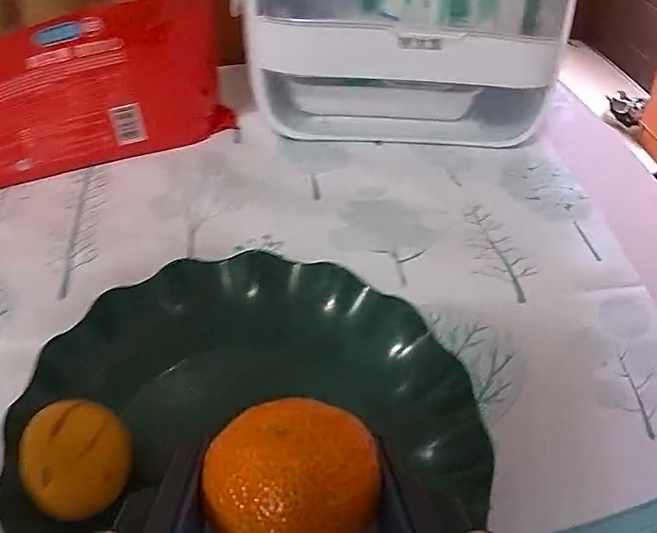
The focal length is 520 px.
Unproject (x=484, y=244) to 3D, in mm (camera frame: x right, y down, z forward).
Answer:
(110, -16, 348)

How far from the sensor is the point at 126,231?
1.149 ft

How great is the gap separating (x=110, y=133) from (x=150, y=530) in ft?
1.235

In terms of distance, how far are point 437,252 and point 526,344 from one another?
0.289 feet

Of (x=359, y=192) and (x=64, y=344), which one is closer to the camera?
(x=64, y=344)

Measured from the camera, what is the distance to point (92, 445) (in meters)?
0.191

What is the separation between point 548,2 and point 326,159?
224 millimetres

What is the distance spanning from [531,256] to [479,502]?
0.194 m

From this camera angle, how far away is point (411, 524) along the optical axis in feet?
0.270

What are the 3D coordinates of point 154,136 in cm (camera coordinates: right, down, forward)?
(-14.4, -11.2, 40.2)

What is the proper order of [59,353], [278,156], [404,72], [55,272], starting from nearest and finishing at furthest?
[59,353]
[55,272]
[404,72]
[278,156]

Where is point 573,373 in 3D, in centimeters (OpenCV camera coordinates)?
(14.9, 6.1, 28.0)

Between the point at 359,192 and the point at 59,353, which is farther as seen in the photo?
the point at 359,192

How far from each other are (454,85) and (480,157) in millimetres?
69

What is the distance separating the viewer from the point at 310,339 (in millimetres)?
277

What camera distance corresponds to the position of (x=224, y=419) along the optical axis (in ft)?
0.810

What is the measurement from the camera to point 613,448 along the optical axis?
0.246 metres

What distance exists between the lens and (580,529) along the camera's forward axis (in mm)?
215

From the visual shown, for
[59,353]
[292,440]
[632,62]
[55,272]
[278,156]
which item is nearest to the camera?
[292,440]

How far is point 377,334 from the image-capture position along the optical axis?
273mm

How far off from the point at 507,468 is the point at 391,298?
0.112 m

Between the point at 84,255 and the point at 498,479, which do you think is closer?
the point at 498,479

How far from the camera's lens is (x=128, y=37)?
32.2 centimetres
